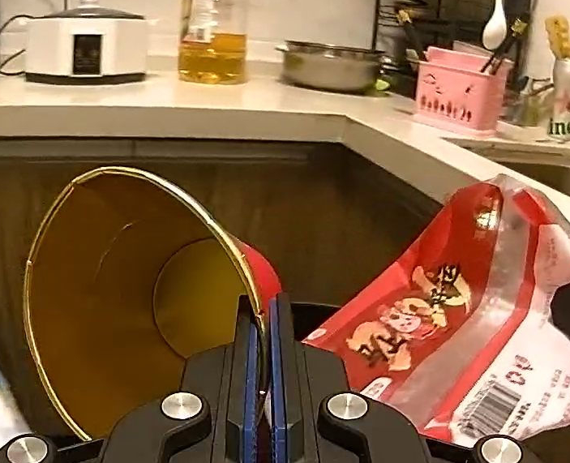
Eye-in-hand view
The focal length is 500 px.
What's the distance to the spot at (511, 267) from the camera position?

19cm.

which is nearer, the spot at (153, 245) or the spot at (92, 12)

The spot at (153, 245).

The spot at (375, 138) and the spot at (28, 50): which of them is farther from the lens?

The spot at (28, 50).

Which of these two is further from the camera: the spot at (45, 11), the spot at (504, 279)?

The spot at (45, 11).

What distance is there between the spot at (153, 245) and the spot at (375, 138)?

57cm.

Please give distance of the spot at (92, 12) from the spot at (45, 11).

28cm.

